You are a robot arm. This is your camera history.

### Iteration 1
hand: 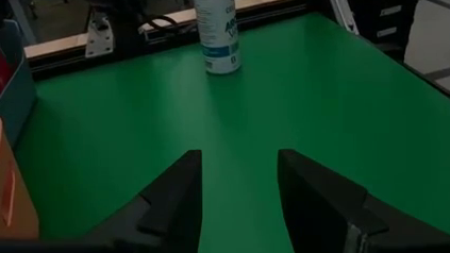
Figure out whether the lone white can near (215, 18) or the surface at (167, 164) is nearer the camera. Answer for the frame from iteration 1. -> The surface at (167, 164).

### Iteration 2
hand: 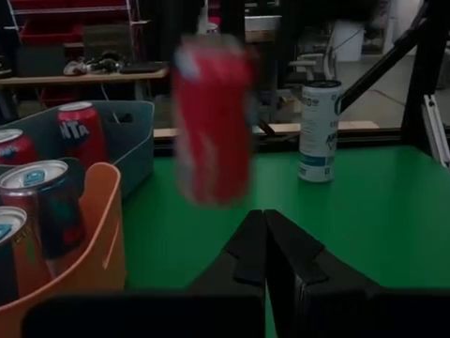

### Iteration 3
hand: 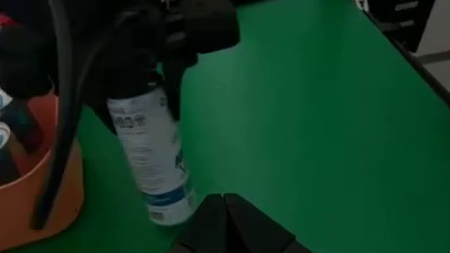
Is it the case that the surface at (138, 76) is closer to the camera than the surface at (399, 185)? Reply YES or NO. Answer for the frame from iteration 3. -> YES.
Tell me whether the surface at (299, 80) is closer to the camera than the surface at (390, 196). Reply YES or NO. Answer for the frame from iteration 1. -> NO.
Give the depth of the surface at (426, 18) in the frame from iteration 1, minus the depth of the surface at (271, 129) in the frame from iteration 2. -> 179.2 cm.
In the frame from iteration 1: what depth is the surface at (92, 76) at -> 56.1 cm.
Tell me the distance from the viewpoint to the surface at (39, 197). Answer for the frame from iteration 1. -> 36.5 cm.
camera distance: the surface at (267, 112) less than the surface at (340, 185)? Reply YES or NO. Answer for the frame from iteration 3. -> NO.
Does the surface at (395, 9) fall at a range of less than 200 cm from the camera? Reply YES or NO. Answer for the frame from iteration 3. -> YES.
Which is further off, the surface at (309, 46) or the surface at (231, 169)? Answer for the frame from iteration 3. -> The surface at (309, 46).
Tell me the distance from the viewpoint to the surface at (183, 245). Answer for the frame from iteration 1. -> 7.4 cm.
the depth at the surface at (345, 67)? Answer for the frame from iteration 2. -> 350.7 cm.
